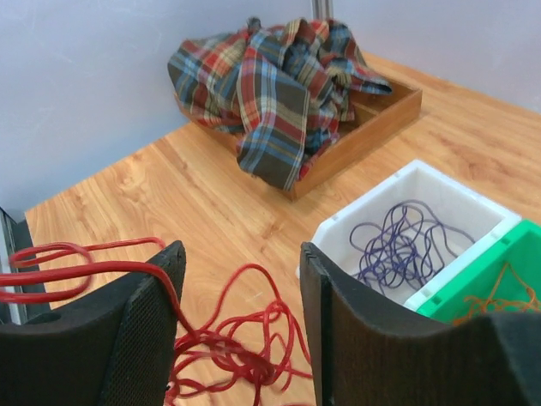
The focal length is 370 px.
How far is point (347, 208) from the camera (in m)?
0.382
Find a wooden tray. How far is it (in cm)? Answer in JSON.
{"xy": [386, 113], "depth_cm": 52.7}
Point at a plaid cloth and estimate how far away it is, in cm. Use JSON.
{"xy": [265, 81], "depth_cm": 46.8}
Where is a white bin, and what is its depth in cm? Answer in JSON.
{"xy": [462, 208], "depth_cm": 37.8}
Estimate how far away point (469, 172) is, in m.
0.485
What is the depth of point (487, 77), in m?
0.570
